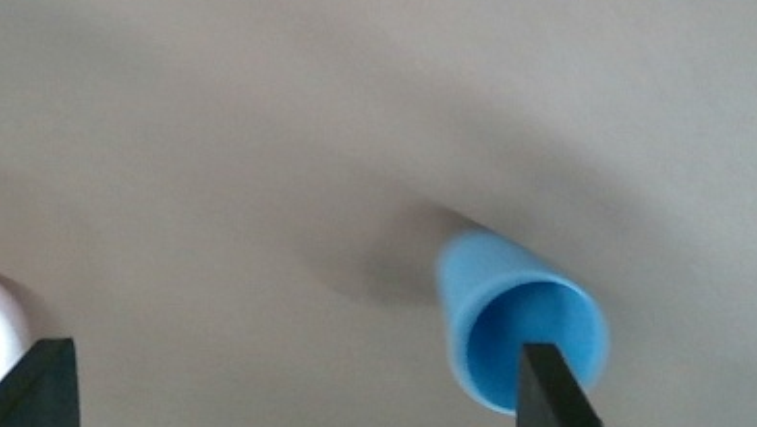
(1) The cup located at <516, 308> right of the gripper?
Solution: yes
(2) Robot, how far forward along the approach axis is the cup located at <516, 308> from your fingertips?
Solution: approx. 27.7 cm
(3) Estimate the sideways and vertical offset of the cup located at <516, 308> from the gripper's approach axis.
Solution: 11.3 cm right; 8.5 cm down
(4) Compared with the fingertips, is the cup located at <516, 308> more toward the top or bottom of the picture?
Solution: top
